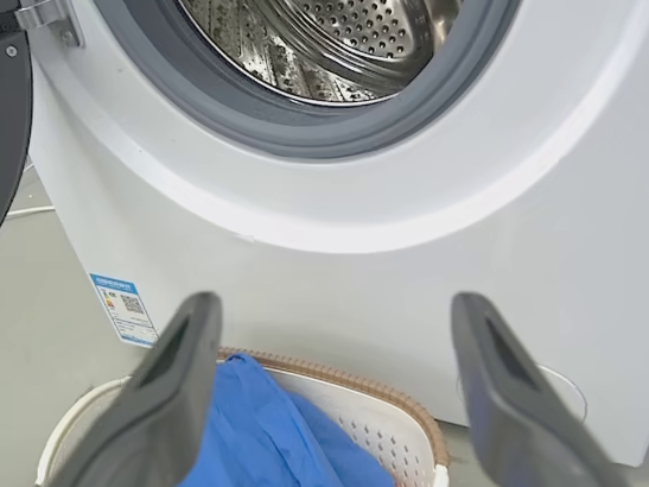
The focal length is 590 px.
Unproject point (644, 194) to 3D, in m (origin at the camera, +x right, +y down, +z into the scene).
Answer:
(0.203, -0.031, 0.372)

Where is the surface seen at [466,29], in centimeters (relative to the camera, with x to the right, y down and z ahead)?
(8.9, -13.5, 37.5)

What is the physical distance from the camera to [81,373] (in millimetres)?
770

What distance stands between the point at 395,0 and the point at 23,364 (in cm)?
69.4

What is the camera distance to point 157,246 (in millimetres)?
604

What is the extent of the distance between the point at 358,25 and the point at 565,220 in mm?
488

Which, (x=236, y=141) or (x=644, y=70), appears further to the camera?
(x=236, y=141)

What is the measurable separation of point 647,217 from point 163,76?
38.6cm

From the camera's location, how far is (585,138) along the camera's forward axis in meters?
0.37

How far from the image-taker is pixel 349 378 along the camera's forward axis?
49.4 centimetres

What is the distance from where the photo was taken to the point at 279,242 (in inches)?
20.87

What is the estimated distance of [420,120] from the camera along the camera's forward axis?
42.3 cm

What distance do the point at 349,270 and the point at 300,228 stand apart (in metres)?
0.06

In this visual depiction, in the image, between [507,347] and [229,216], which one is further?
[229,216]

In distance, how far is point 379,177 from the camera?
467mm

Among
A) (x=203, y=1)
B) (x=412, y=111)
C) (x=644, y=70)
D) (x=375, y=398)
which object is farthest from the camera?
(x=203, y=1)

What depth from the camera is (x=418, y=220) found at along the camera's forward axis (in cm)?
46.9

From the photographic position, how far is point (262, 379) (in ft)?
1.65

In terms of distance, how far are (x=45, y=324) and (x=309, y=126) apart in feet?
1.98

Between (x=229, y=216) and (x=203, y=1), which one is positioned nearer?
(x=229, y=216)

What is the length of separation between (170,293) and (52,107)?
22.0cm

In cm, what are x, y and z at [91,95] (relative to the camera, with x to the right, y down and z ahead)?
(-21.2, -13.5, 54.1)

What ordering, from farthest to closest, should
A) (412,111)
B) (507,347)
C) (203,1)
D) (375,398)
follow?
(203,1), (375,398), (412,111), (507,347)
